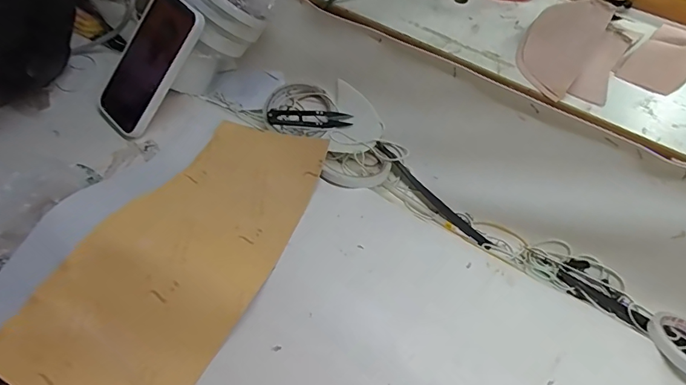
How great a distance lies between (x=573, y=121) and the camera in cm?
43.2

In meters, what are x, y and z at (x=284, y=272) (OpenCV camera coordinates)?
(-0.056, 0.077, 0.436)

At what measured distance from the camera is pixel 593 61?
1.409 feet

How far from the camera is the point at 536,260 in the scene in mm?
477

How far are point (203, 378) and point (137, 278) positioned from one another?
0.10m

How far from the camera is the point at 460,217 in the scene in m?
0.51

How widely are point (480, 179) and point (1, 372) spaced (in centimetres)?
46.5

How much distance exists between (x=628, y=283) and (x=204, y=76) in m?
0.54

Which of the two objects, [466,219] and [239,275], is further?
[466,219]

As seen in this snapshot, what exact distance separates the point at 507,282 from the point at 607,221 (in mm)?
119

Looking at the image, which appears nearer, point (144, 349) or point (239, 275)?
point (144, 349)

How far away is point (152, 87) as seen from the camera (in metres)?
0.51

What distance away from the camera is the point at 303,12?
1.804 ft

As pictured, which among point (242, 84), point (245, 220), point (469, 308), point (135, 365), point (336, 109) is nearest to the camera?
point (135, 365)

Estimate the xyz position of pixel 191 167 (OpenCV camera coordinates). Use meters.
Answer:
(-0.167, -0.028, 0.502)

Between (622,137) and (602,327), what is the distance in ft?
0.57

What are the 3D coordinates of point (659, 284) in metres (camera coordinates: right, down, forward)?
(0.308, 0.090, 0.437)

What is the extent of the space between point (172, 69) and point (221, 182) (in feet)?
0.47

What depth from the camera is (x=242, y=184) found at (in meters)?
0.48

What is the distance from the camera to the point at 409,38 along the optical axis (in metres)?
0.49

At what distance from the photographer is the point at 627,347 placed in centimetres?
38.6

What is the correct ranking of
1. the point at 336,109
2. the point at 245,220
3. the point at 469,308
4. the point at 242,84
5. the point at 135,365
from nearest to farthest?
the point at 135,365, the point at 469,308, the point at 245,220, the point at 336,109, the point at 242,84

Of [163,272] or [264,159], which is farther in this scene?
[264,159]
